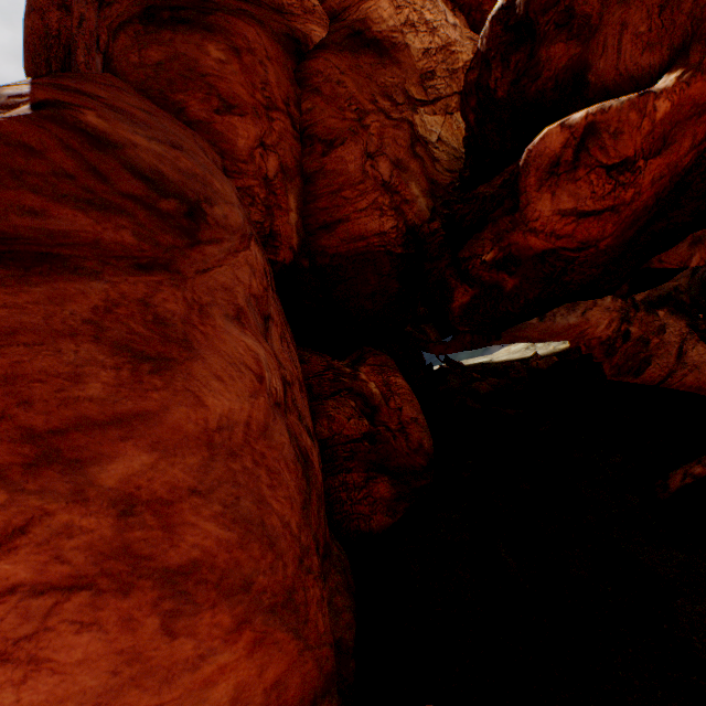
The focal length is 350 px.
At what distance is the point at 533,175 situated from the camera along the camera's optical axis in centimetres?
982

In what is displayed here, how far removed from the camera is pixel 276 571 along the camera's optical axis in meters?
6.99

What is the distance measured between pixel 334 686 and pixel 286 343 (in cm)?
934

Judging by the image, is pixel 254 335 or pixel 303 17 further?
pixel 303 17

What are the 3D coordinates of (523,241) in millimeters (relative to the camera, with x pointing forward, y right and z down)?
(10953, 5288, -3474)

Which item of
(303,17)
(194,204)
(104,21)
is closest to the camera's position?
(194,204)

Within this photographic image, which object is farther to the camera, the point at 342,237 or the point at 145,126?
the point at 342,237

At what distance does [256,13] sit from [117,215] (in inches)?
494

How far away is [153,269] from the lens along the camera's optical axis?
325 inches

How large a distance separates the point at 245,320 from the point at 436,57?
17461 millimetres

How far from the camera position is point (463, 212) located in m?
13.5

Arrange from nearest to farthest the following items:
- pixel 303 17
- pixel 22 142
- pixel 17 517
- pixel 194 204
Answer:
pixel 17 517, pixel 22 142, pixel 194 204, pixel 303 17

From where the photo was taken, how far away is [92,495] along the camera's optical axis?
5859mm

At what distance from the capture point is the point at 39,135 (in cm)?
761

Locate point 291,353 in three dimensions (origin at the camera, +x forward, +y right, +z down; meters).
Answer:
(12.97, -2.25, 0.02)

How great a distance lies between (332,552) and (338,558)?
0.39 m

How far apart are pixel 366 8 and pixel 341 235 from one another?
10265 mm

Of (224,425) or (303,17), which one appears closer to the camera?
(224,425)

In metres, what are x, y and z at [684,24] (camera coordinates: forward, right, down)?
(7.90, 7.42, -7.34)

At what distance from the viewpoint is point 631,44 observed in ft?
28.7

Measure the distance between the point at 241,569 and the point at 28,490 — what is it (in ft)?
11.9

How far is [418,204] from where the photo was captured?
16.8 metres

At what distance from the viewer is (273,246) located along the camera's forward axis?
1579 cm
